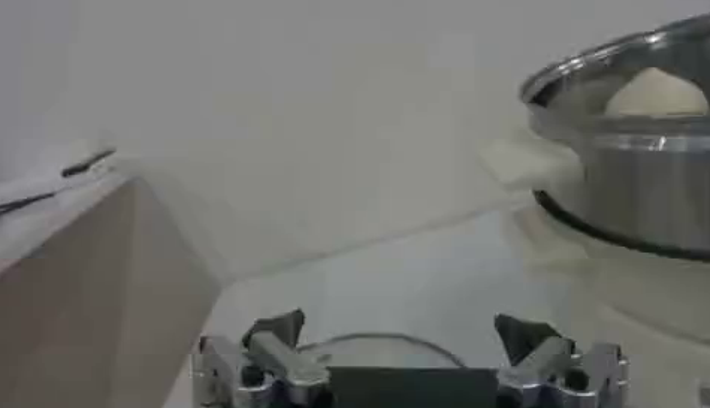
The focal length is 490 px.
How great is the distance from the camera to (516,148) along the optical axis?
31.6 centimetres

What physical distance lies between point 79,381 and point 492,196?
2.346 ft

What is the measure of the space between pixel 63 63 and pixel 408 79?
1.433ft

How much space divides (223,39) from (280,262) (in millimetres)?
317

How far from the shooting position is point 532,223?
34.8 cm

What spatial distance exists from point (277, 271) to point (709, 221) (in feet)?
1.923

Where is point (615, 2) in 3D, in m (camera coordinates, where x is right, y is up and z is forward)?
(0.324, 0.251, 0.593)

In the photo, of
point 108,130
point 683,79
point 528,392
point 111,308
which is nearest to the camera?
point 528,392

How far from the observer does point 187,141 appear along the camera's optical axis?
0.668m

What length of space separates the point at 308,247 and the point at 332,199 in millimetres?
83

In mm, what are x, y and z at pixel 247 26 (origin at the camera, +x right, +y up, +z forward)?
(-132, 220, 611)

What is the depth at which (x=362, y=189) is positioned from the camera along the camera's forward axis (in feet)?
2.259

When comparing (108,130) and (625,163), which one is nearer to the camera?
(625,163)

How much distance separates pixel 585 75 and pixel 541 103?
73 mm

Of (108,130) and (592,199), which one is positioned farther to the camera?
(108,130)

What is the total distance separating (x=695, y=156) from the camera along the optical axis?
218 mm

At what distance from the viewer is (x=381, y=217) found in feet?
2.307

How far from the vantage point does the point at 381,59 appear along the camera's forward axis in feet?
2.044

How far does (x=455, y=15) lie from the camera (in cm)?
60.2

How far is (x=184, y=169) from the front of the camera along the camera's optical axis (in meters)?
0.682

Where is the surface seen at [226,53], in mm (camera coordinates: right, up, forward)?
(-161, 190, 624)

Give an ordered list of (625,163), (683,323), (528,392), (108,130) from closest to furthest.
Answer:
(528,392), (625,163), (683,323), (108,130)

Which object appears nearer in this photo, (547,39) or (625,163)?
(625,163)
